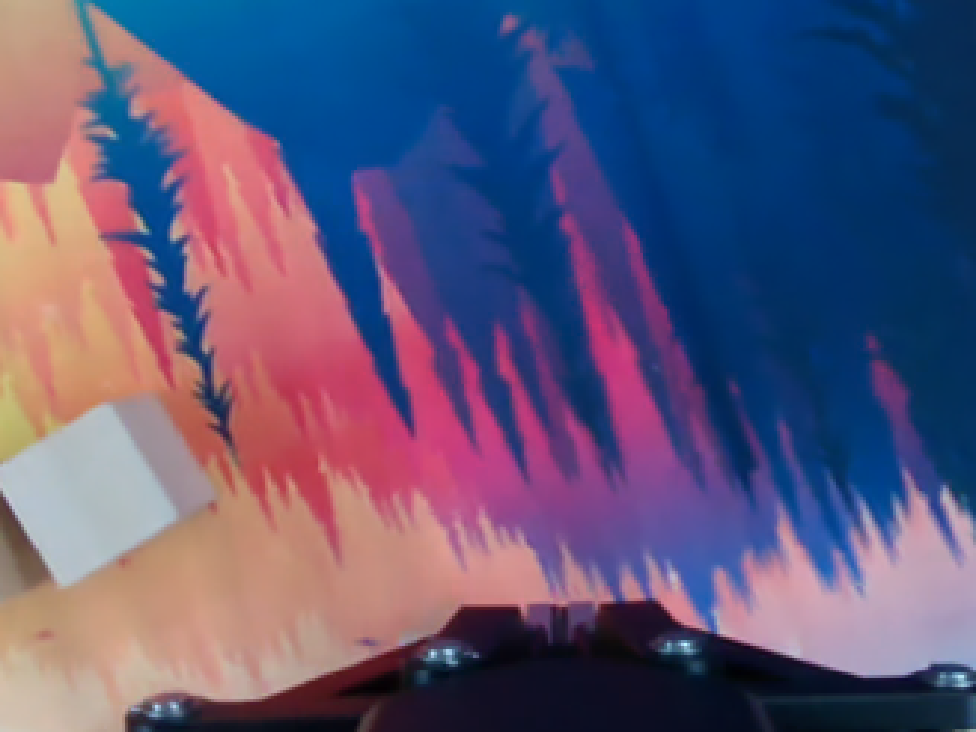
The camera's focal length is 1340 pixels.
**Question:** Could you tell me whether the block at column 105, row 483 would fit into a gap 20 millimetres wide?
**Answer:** no

